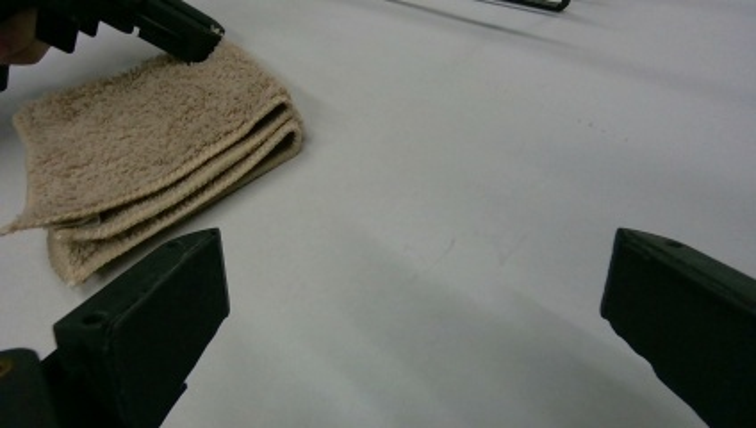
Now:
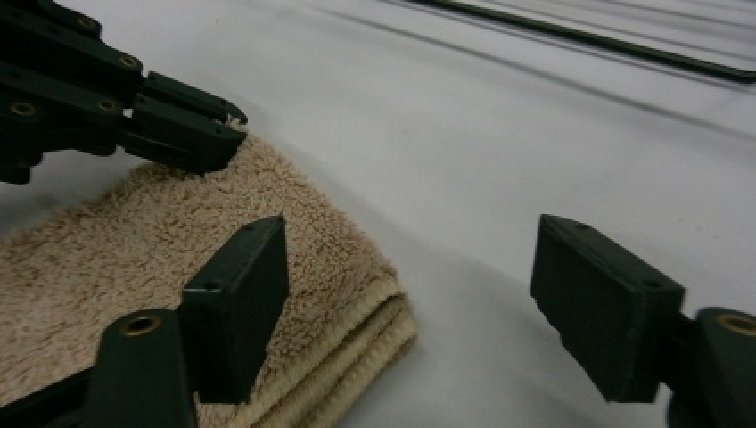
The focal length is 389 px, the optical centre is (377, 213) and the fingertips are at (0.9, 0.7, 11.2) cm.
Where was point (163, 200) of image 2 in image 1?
[160, 76]
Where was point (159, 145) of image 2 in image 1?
[160, 28]
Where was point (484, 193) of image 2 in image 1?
[370, 75]
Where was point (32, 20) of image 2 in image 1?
out of view
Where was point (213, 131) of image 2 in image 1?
[197, 26]
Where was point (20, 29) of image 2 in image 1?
out of view
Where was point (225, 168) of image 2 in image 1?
[205, 60]
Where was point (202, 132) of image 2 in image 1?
[190, 28]
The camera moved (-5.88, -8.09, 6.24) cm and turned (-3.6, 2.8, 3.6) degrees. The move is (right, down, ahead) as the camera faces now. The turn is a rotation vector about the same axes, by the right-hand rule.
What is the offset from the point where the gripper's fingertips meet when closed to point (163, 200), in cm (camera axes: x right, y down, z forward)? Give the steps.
Same point in image 1: (160, 76)
Lens distortion: small
Without the rotation = (160, 76) rotated by (3.6, -2.8, -3.6) degrees = (119, 59)
Shift in y = 59 - 200 = -141 px
Pixels from centre = 59 - 213 = -154 px
Depth = (focal length · move down - pixels from centre · move ahead) / shift = (389 · (-8.09) - (-154) · 6.24) / (-141) = (-3147.01 - (-960.96)) / (-141) = -2186.05 / (-141) = 15.5 cm
Right of the camera = (x - centre x) · depth / focal length = (163 - 377) · 15.5 / 389 = -8.5 cm
Down from the camera = (y - centre y) · depth / focal length = (200 - 213) · 15.5 / 389 = -0.5 cm
Offset = (right, down, depth) - fingertips = (-8.5, -0.5, 15.5) - (0.9, 0.7, 11.2) = (-9.4, -1.2, 4.3) cm
Between the fingers? no
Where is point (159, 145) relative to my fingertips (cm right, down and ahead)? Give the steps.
Same point in image 1: (160, 28)
Lens distortion: small
Without the rotation = (160, 28) rotated by (3.6, -2.8, -3.6) degrees = (114, 7)
Shift in y = 7 - 145 = -138 px
Pixels from centre = 7 - 213 = -206 px
Depth = (focal length · move down - pixels from centre · move ahead) / shift = (389 · (-8.09) - (-206) · 6.24) / (-138) = (-3147.01 - (-1285.44)) / (-138) = -1861.57 / (-138) = 13.5 cm
Right of the camera = (x - centre x) · depth / focal length = (159 - 377) · 13.5 / 389 = -7.6 cm
Down from the camera = (y - centre y) · depth / focal length = (145 - 213) · 13.5 / 389 = -2.4 cm
Offset = (right, down, depth) - fingertips = (-7.6, -2.4, 13.5) - (0.9, 0.7, 11.2) = (-8.5, -3.1, 2.3) cm
Between the fingers? no
